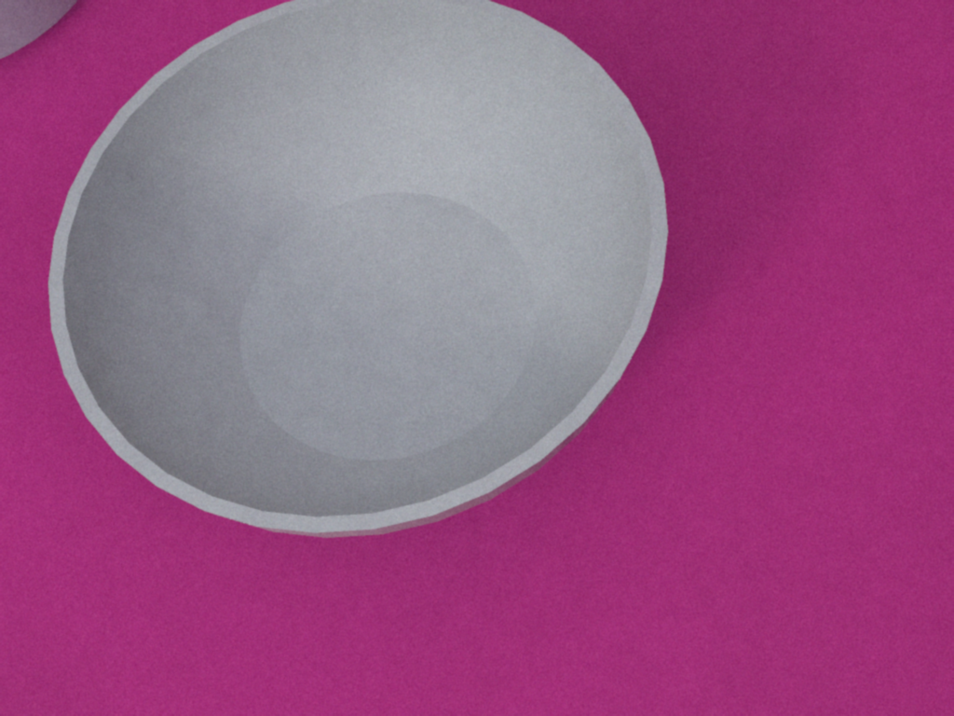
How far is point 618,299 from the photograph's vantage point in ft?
0.968

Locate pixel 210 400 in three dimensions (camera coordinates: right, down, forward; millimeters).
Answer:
(-57, 9, 311)

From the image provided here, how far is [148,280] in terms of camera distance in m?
0.316

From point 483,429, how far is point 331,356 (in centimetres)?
3.9

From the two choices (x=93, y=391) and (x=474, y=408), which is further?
(x=474, y=408)

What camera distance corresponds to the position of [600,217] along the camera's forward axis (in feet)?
1.008

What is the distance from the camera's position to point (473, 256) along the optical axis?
32.6 centimetres

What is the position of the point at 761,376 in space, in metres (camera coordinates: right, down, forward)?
(0.060, 0.004, 0.309)

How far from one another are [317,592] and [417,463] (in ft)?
0.110

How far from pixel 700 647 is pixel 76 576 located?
0.131 metres

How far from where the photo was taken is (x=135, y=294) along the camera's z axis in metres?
0.312

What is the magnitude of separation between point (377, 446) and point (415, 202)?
0.060m

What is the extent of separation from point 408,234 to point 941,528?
0.131 meters

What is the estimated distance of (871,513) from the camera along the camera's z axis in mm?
293

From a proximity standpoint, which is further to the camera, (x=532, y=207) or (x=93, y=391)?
(x=532, y=207)

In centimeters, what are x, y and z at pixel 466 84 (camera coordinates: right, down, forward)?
(-0.2, -6.1, 32.4)

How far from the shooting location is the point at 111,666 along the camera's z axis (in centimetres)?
30.0

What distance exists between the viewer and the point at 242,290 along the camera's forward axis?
0.329m

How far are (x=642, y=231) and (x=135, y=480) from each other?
12.2cm

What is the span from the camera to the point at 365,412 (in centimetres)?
31.3
